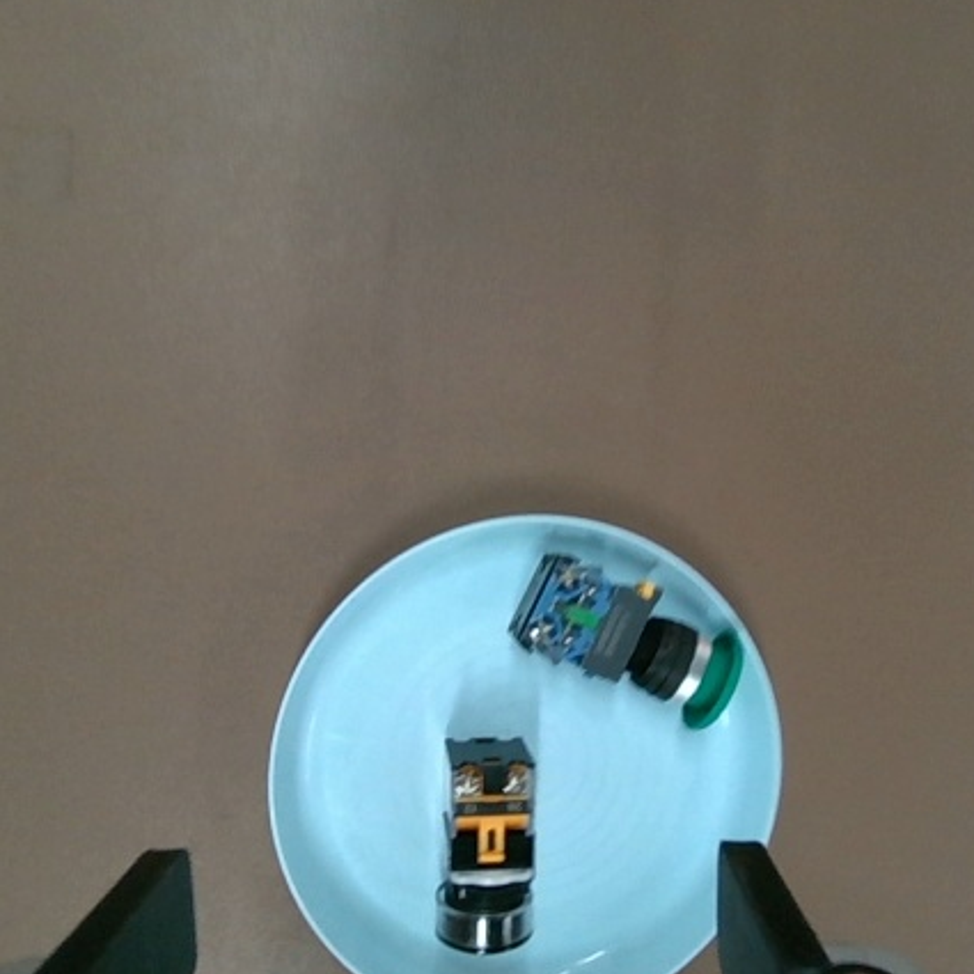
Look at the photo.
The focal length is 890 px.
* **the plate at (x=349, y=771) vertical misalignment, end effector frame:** 4 centimetres down.
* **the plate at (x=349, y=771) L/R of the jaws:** Left.
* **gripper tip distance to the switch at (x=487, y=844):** 13 centimetres.
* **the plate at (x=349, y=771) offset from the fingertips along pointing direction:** 15 centimetres.
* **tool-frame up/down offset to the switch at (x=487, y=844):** 5 centimetres down.
